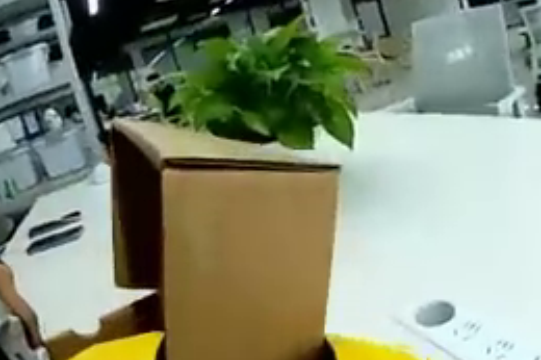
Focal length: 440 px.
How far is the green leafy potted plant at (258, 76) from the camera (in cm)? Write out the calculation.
Physical size ≈ 25.4 cm
Endpoints: (200, 66), (349, 94)
Apparent size = √((349 - 200)² + (94 - 66)²) = 152 px
Distance from the camera = focal length × physical size / apparent size = 440 × 25.4 / 152 = 73.5 cm
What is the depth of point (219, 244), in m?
0.091
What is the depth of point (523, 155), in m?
0.637
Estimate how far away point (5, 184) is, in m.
2.295
